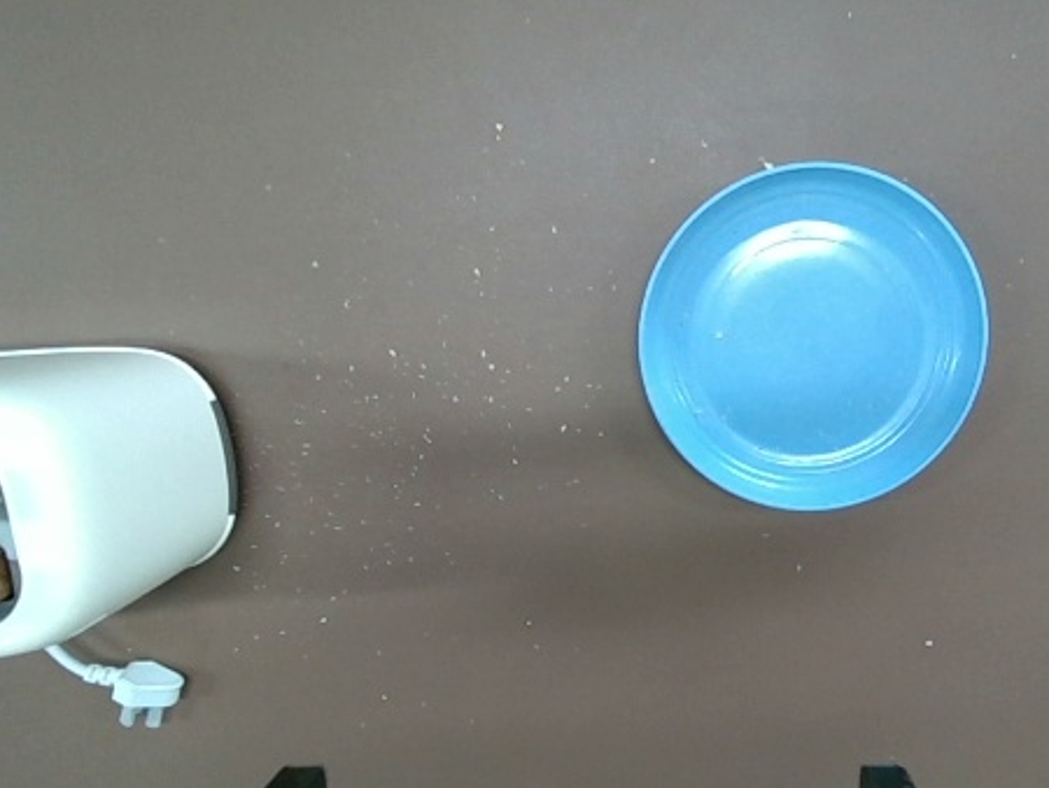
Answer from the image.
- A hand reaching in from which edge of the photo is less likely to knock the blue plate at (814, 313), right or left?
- left
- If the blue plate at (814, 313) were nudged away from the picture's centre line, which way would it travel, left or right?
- right
